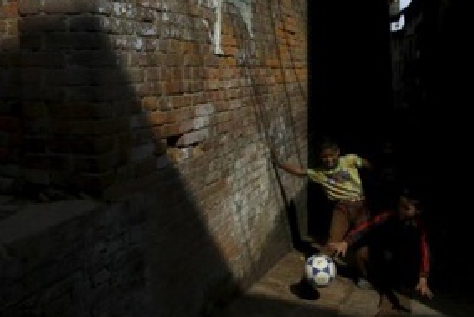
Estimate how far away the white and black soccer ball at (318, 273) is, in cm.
509.4
